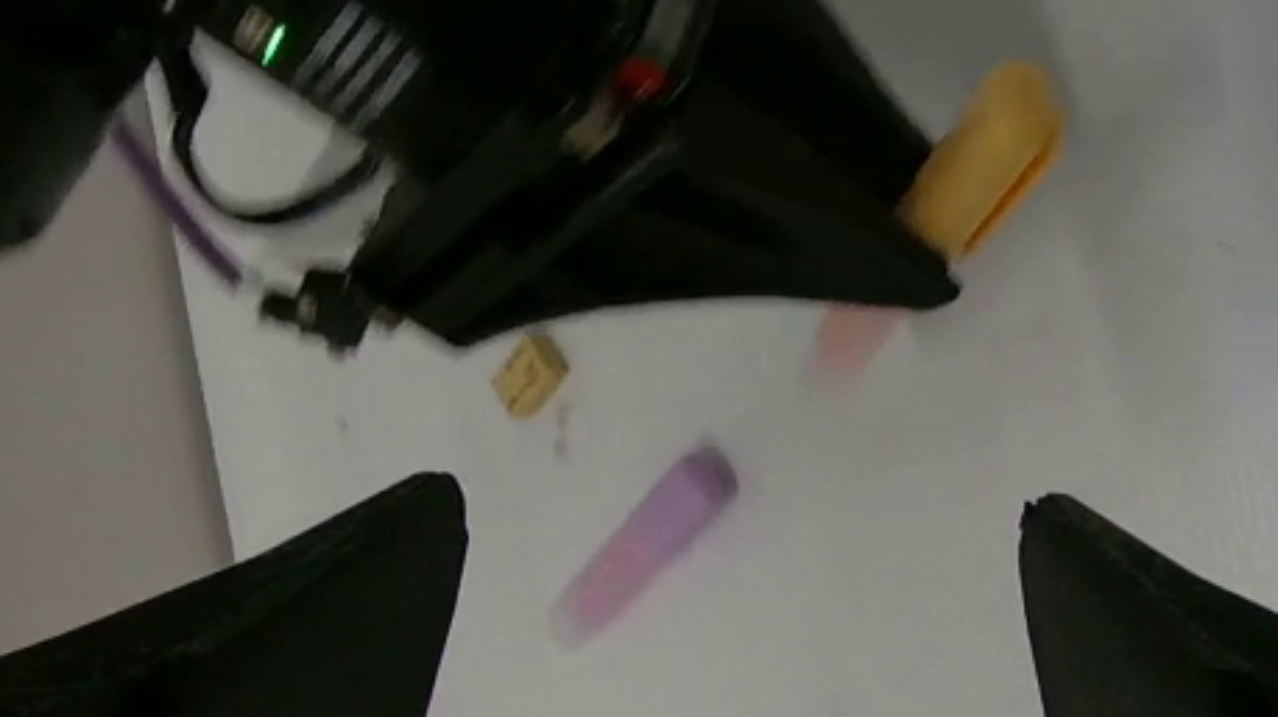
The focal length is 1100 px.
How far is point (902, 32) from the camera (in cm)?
34.4
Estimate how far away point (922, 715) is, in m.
0.37
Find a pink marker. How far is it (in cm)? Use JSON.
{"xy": [643, 542], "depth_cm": 42.8}
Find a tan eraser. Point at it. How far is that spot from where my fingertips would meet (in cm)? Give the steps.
Where the fingertips would meet: pixel (736, 512), depth ≈ 14.9 cm
Tan eraser: pixel (534, 375), depth ≈ 44.8 cm
Forward = object depth - fingertip depth = 44.8 - 14.9 = 29.9 cm
Right of the fingertips ≈ -9.5 cm
Down from the fingertips ≈ -2.2 cm
Distance = √(forward² + right² + down²) = √(29.9² + (-9.5)² + (-2.2)²) = 31.4 cm
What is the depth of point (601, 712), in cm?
46.3
